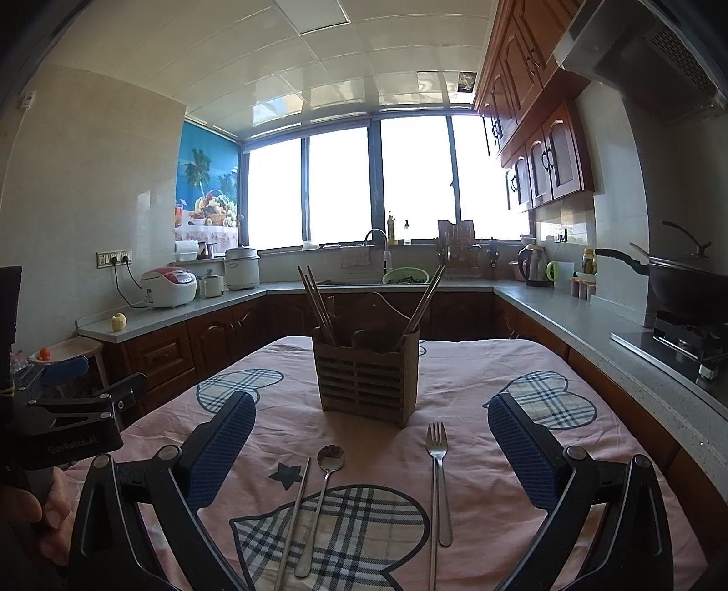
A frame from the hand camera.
deeper of the spot at pixel (504, 403) and the metal chopstick at (293, 518): The metal chopstick at (293, 518).
deeper of the kettle at (533, 265) and the metal fork at (439, 487): The kettle.
deeper of the spot at pixel (230, 140) and the slatted wooden utensil holder at (366, 379): The spot at pixel (230, 140).
deeper of the table at (500, 363) and the spot at pixel (528, 162): The spot at pixel (528, 162).
deeper of the spot at pixel (187, 451) and the metal spoon at (321, 495): The metal spoon at (321, 495).
deeper of the spot at pixel (277, 373) and the spot at pixel (239, 474): The spot at pixel (277, 373).
